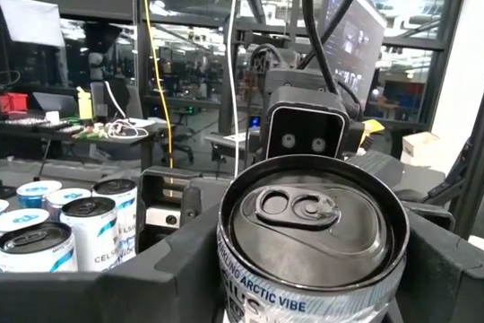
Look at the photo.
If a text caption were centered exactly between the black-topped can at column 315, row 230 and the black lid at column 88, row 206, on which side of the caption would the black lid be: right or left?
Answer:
left
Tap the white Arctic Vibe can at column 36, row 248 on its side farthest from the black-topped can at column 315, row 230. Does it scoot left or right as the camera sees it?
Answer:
right
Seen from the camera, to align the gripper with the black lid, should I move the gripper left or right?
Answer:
left
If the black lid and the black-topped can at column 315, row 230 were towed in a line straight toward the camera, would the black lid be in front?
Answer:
no
